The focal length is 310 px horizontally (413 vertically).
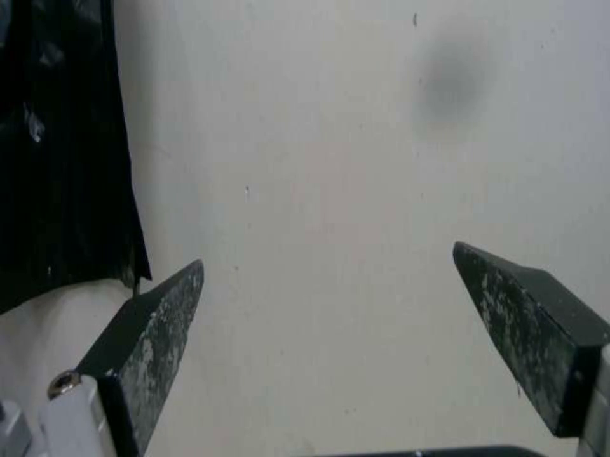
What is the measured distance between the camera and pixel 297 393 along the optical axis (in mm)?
472

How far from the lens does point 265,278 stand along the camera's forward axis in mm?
438

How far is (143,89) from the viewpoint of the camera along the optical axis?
37.7cm

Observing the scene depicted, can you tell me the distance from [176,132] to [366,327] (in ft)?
1.103

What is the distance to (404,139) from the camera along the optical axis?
1.430 ft

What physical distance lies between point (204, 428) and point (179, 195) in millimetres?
266

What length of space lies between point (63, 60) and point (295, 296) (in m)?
0.337

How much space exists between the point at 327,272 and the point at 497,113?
0.298 metres

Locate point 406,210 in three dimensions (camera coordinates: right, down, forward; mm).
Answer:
(151, -23, 449)

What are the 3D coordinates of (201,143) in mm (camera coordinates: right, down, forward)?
(-132, -85, 399)

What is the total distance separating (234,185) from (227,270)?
0.089m

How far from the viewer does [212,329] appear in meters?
0.441

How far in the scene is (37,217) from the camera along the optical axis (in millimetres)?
351

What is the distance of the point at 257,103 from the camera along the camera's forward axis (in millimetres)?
402

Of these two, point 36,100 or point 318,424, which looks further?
point 318,424

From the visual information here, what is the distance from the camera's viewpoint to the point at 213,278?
429 millimetres

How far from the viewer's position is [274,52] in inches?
15.56

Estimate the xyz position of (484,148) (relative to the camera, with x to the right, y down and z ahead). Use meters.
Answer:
(0.261, -0.089, 0.440)

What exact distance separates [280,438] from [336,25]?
1.506 ft
